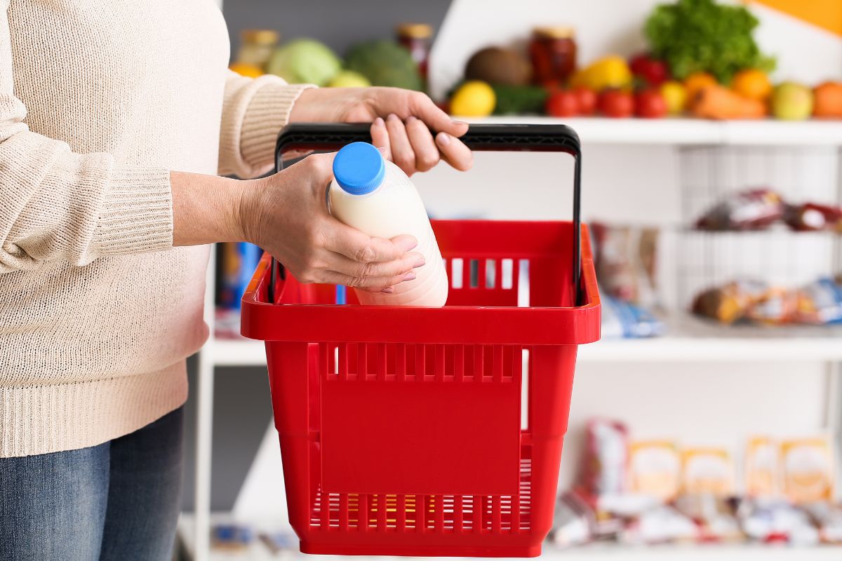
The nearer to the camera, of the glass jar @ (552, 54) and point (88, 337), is point (88, 337).
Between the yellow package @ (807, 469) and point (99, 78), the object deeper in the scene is the yellow package @ (807, 469).
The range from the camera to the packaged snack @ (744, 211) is 2.45m.
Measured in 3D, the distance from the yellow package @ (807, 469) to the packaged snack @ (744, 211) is 0.60m.
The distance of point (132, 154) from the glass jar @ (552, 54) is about 1.27m.
